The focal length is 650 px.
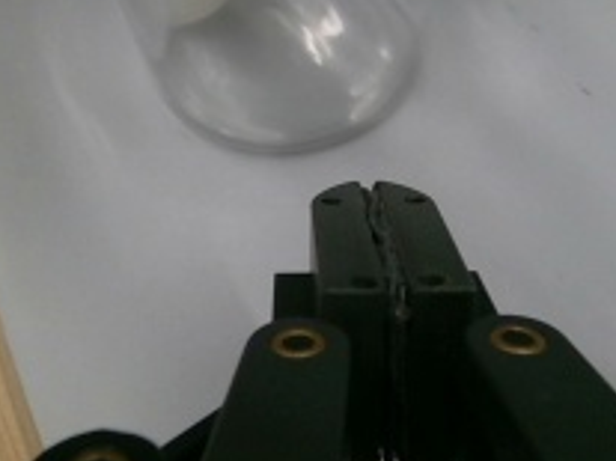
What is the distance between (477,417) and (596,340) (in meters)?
0.092

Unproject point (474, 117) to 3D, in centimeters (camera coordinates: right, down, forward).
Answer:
(4.5, -3.0, 17.2)

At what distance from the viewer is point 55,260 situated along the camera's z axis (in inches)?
6.22

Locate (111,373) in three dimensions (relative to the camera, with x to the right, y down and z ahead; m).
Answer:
(-0.044, 0.032, 0.146)

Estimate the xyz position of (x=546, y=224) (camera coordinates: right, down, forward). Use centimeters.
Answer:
(5.8, -0.2, 15.8)

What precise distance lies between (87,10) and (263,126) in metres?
0.071

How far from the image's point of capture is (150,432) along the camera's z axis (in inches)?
5.55

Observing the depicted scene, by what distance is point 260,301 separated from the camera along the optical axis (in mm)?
152

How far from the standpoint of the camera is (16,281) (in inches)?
6.14

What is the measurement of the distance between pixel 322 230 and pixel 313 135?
0.269 feet

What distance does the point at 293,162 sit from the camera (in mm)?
168

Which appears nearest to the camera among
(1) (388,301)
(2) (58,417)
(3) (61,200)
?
(1) (388,301)

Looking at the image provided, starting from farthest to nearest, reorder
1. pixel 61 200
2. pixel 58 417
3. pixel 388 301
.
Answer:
pixel 61 200 → pixel 58 417 → pixel 388 301

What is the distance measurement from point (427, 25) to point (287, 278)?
0.398 ft

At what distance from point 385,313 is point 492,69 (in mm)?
122

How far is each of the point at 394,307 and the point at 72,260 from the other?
0.340 ft

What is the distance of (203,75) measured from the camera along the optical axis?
0.178 metres

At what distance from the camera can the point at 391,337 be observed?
79 millimetres

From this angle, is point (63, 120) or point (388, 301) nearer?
point (388, 301)

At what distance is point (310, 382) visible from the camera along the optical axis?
2.57 inches

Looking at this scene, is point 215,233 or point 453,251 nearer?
point 453,251

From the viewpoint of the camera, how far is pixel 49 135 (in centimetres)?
17.4

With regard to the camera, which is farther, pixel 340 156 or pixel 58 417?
pixel 340 156
